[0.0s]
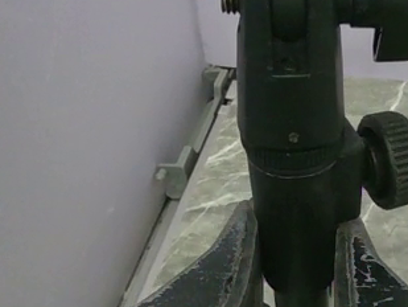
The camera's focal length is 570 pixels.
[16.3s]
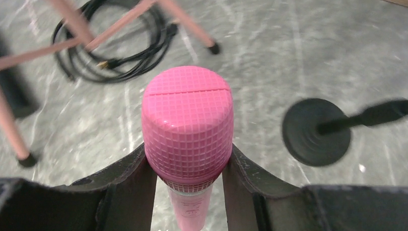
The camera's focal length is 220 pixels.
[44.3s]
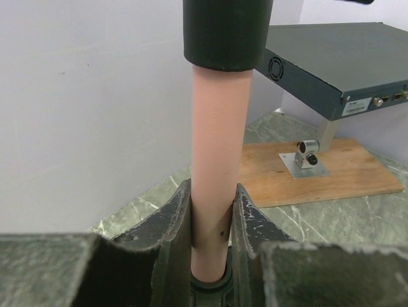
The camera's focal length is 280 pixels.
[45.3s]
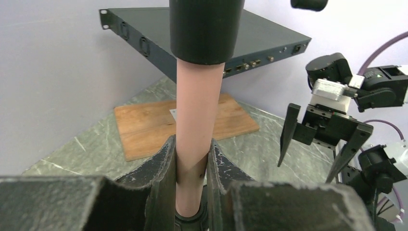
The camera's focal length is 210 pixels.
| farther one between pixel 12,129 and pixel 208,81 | pixel 12,129 |
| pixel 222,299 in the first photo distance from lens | 0.087 metres |
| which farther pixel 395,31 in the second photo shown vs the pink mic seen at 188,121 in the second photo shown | pixel 395,31 in the second photo shown |
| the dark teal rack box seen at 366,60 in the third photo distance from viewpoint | 0.413 metres |
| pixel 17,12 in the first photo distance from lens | 0.234 metres |
